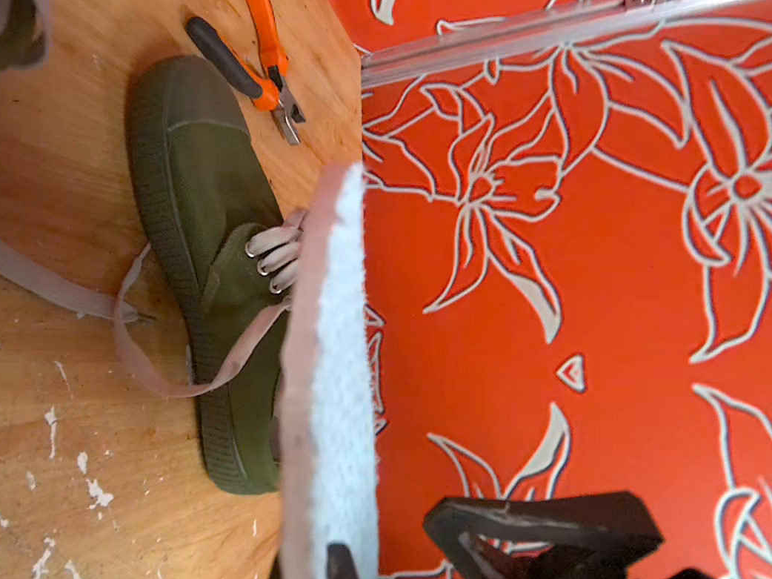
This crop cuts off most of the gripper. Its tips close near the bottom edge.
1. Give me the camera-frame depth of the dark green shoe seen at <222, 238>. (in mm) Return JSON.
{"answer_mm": 277}
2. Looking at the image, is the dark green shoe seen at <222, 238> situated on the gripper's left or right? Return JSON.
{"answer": "left"}
